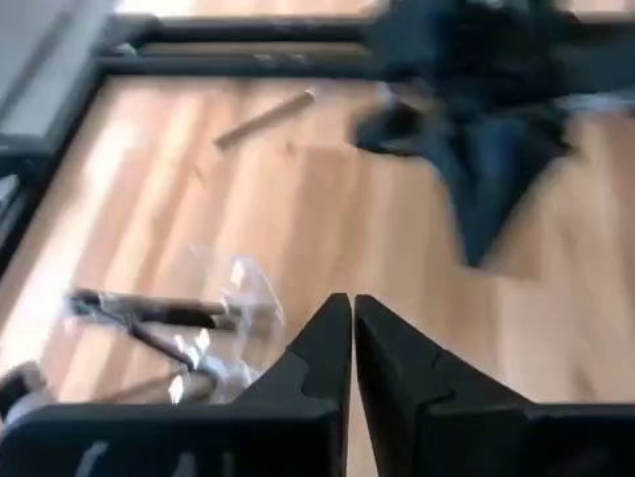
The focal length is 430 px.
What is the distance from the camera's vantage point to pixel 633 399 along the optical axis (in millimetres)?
265

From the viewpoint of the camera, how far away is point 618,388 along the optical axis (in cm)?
26.9

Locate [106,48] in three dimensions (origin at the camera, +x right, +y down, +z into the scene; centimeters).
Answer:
(-23.2, -20.9, 47.0)

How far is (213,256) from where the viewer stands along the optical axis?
35.3 cm

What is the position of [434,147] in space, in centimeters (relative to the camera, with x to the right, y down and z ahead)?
(6.6, -5.1, 24.2)

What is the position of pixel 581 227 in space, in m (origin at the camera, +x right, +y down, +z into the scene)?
(0.201, -0.009, 0.325)

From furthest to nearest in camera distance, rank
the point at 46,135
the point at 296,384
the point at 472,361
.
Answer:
1. the point at 46,135
2. the point at 472,361
3. the point at 296,384

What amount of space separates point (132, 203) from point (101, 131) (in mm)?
107

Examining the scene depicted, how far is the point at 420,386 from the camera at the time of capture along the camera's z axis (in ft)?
0.205

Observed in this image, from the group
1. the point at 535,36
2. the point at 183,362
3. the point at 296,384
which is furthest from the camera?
the point at 183,362

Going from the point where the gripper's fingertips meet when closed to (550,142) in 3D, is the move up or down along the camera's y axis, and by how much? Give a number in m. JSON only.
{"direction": "up", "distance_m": 0.069}

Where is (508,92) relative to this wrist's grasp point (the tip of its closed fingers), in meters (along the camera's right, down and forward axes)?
(0.089, -0.096, 0.113)

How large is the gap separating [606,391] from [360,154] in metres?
0.254

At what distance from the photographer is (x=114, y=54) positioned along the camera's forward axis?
46.7cm

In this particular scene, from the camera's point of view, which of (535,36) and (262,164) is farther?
(262,164)

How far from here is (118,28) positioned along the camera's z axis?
1.583 ft

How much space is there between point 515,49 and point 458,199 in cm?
8.1

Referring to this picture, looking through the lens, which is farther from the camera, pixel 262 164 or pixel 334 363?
pixel 262 164

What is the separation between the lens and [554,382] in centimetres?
27.5

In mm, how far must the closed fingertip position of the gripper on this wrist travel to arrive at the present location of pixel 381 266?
224

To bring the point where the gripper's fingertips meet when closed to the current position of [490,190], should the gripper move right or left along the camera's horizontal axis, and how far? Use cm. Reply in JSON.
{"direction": "right", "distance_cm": 7.9}

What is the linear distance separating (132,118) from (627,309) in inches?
18.32

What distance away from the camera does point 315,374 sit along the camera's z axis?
0.213 feet

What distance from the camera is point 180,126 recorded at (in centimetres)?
43.0

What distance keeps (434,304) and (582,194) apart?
0.153m

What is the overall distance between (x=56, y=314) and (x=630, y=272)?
43.9 cm

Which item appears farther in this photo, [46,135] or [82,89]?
[82,89]
